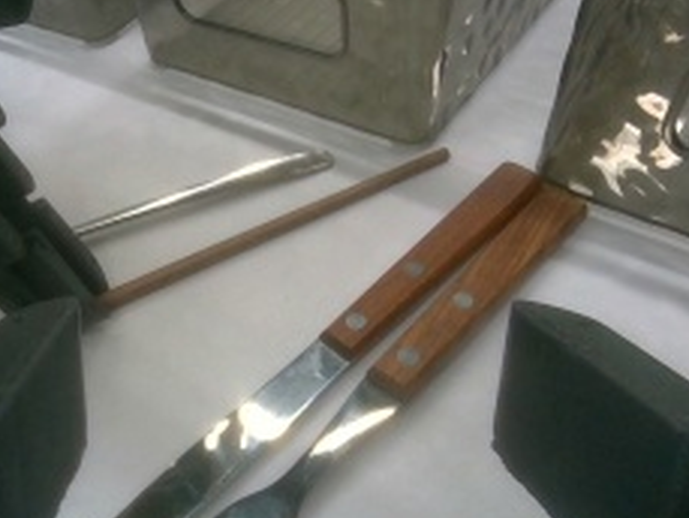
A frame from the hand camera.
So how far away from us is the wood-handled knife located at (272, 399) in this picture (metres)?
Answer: About 0.191 metres
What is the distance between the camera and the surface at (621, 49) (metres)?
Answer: About 0.198 metres
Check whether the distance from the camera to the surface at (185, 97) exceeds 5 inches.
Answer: Yep
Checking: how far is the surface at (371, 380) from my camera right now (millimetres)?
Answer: About 189 millimetres
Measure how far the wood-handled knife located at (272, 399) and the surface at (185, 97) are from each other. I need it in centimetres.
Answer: About 16.3 centimetres
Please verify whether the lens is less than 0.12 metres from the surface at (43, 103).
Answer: Nope
